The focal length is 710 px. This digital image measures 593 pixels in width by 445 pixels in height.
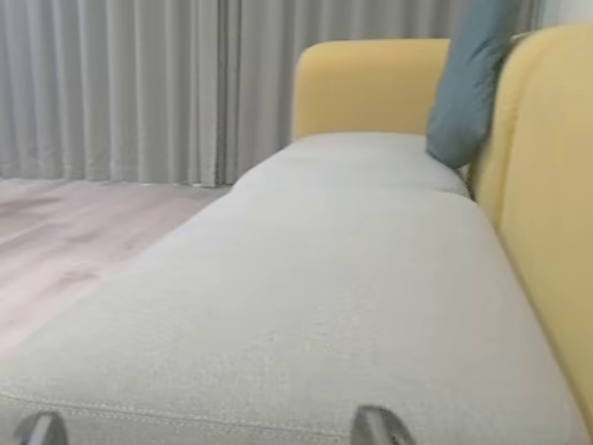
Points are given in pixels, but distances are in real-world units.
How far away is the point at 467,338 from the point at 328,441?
0.735 feet

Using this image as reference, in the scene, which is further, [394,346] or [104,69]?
[104,69]

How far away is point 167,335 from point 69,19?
352.0 centimetres

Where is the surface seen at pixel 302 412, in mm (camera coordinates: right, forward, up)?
(6, 566, -154)

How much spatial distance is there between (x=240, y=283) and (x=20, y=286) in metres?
1.43

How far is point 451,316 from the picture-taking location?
2.535 ft

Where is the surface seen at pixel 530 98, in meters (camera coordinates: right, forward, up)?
(0.409, 1.396, 0.210)

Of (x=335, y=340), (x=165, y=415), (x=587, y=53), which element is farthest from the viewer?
(x=587, y=53)

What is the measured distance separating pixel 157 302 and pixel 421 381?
0.30m

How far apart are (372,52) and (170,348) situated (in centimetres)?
232.4

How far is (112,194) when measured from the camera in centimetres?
353.1

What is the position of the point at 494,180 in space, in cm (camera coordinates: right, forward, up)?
(41.9, 164.3, 8.1)

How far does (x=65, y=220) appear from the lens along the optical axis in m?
2.90

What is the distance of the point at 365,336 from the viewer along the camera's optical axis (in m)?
0.68

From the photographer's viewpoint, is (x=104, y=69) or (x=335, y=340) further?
(x=104, y=69)

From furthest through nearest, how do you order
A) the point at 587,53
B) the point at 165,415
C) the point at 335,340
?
the point at 587,53, the point at 335,340, the point at 165,415

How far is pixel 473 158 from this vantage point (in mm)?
1879

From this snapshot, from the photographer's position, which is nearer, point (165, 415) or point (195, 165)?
point (165, 415)

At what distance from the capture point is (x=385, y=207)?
1.33 metres

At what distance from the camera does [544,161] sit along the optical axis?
1.14 m

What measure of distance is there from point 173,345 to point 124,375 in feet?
0.20

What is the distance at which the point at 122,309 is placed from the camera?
738 millimetres

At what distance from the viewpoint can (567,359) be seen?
75.2cm
